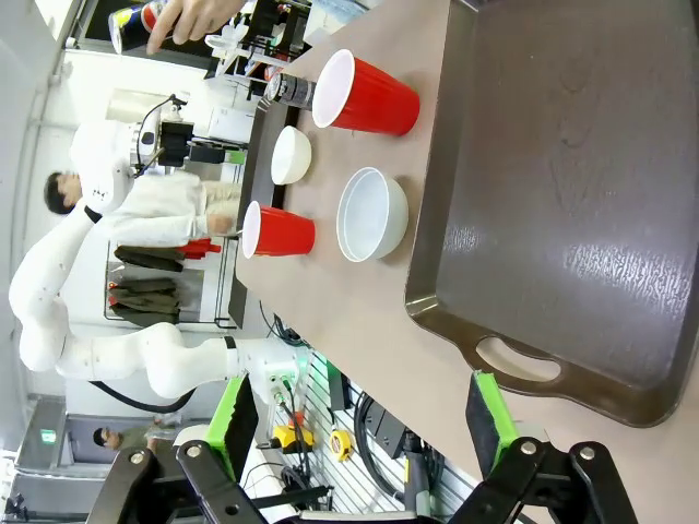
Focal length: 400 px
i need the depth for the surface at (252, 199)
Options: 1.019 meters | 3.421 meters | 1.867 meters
1.019 meters
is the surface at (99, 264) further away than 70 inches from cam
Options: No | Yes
Yes
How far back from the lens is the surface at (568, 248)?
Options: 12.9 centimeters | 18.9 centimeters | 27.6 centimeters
27.6 centimeters
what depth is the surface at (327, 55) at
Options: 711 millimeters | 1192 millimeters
711 millimeters
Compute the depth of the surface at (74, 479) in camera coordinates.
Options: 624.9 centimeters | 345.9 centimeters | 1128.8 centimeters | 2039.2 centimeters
345.9 centimeters
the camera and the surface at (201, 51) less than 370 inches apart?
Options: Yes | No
Yes
